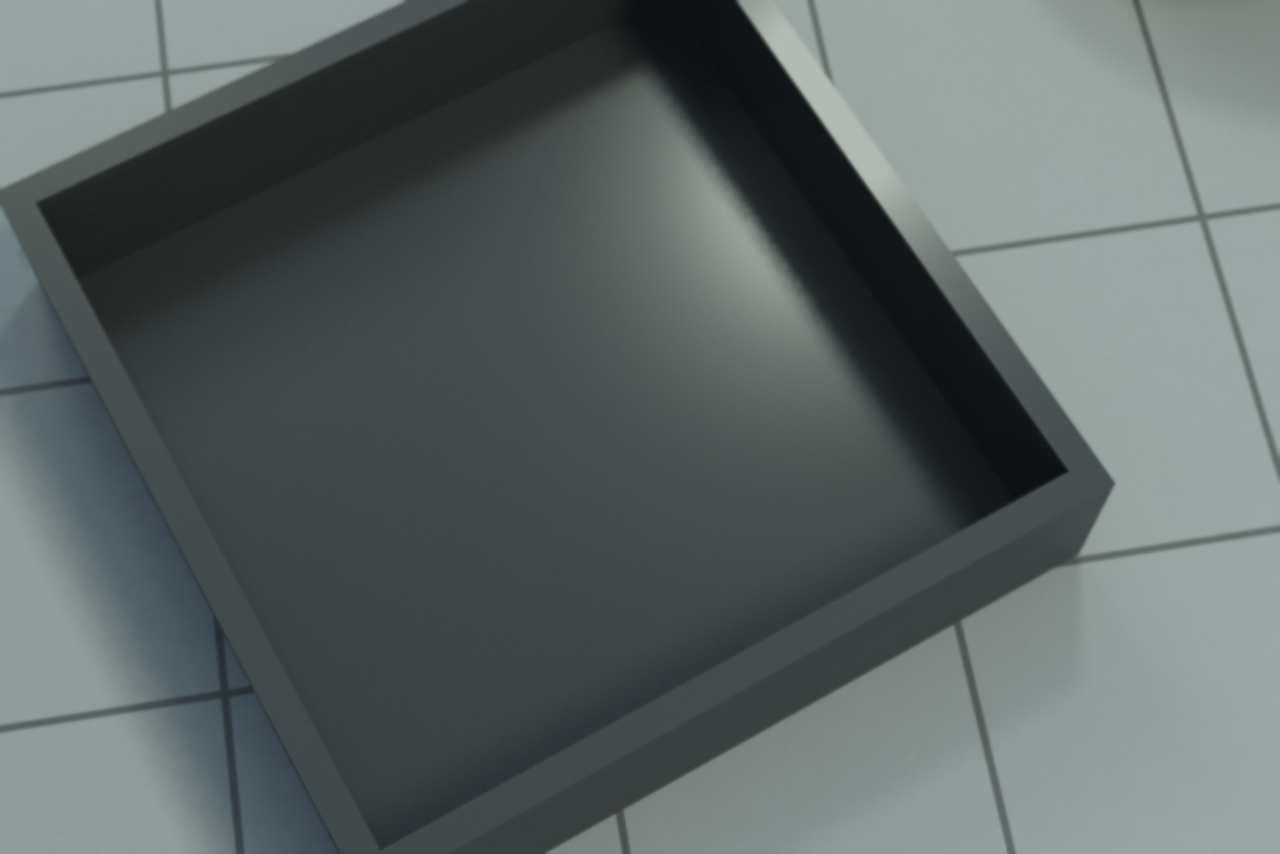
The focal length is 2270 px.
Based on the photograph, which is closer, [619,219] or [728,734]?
[728,734]

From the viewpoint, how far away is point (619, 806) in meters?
0.332

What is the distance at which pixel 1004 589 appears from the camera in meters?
0.345

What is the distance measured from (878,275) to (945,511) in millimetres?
39

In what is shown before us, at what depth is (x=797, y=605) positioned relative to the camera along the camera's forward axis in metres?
0.345

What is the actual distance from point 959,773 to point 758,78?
11.5cm

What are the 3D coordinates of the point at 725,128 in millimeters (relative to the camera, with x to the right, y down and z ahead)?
(14, -50, 379)

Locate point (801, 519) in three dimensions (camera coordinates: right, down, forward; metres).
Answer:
(0.025, 0.014, 0.351)

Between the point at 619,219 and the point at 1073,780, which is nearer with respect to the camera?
the point at 1073,780

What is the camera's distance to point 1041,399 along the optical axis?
0.331 m

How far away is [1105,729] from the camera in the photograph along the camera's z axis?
340mm

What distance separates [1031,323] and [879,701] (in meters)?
0.069

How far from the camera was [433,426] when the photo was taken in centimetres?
35.7

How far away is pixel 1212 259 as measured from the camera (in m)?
0.373

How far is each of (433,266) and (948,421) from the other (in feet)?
0.283

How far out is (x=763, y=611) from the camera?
0.344m

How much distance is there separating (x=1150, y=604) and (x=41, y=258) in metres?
0.176

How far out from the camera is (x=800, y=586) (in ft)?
1.136

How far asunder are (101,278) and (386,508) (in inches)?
2.45

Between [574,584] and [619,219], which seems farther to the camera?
[619,219]

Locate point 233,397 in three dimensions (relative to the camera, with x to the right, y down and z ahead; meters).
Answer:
(-0.064, -0.005, 0.358)
